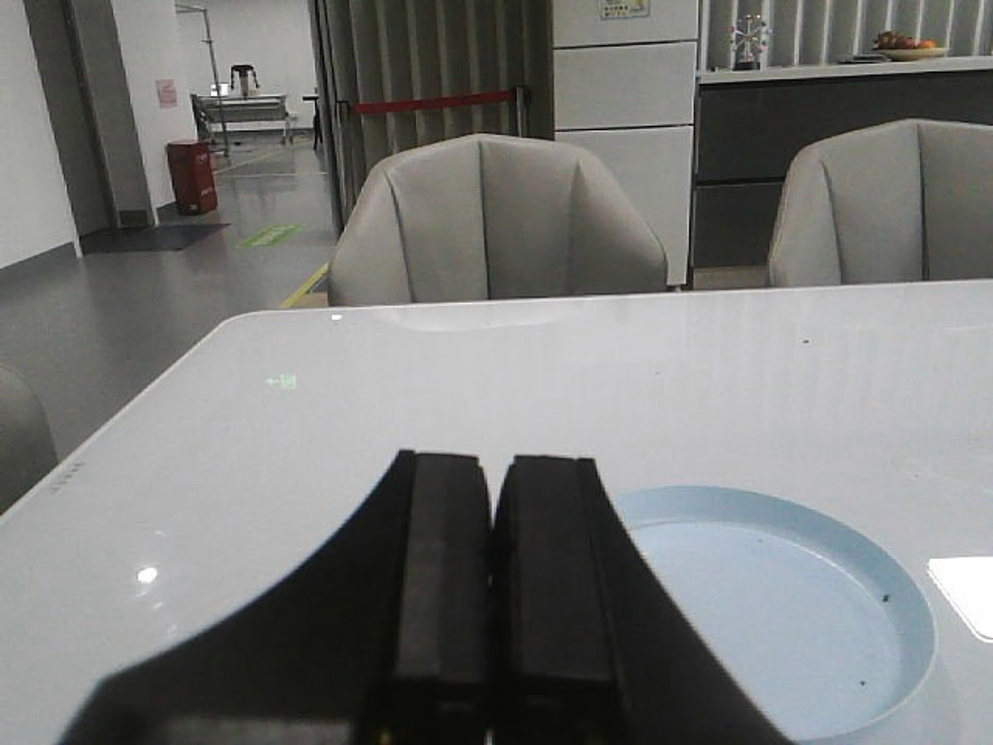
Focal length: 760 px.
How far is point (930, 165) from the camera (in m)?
1.071
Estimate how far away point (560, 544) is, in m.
0.092
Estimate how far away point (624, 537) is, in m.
0.095
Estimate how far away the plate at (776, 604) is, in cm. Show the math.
True size ≈ 15.6 cm
Edges: (708, 488), (891, 711)
Apparent size = √((891 − 708)² + (711 − 488)²) = 288 px
Depth = focal length × true size ÷ apparent size = 760 × 15.6 ÷ 288 = 41.2 cm
